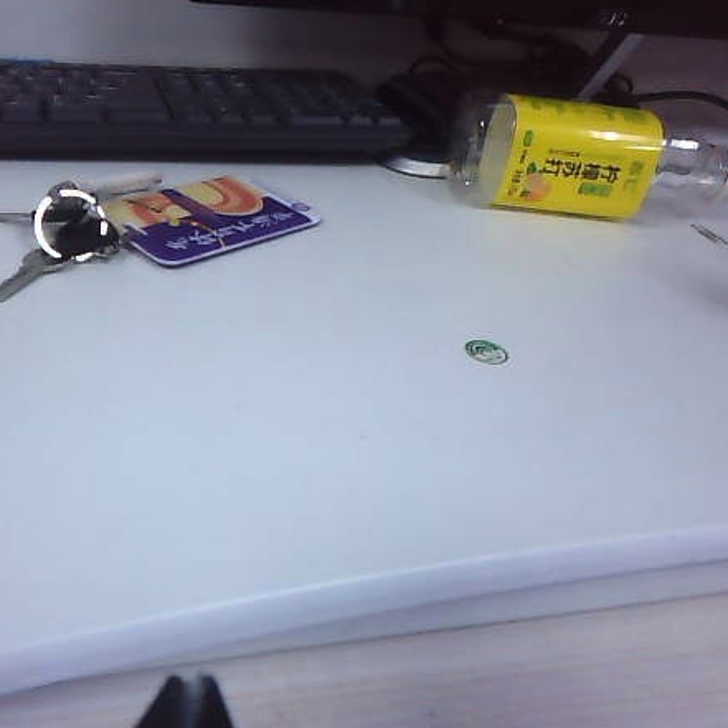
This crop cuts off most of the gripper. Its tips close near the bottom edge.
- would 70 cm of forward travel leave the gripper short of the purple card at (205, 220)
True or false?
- false
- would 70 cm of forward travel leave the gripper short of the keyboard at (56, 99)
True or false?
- false
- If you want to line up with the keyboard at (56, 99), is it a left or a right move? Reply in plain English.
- With respect to the fingers, the keyboard at (56, 99) is located on the left.
